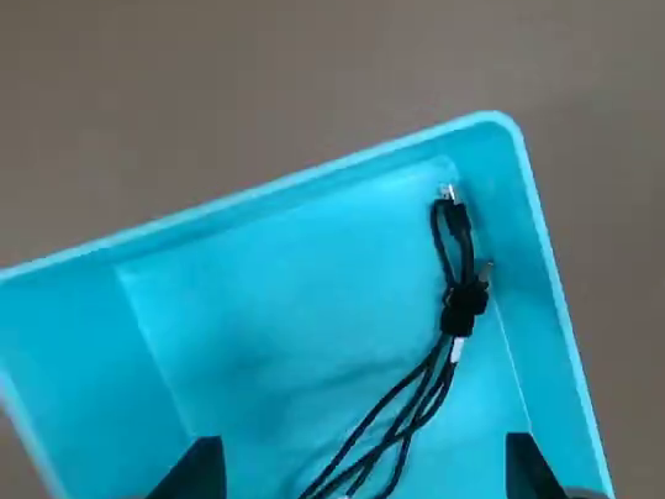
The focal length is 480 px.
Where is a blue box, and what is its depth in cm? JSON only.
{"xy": [251, 318], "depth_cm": 31.3}
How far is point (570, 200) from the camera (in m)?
0.313
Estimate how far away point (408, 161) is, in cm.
27.3
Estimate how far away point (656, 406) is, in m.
0.342
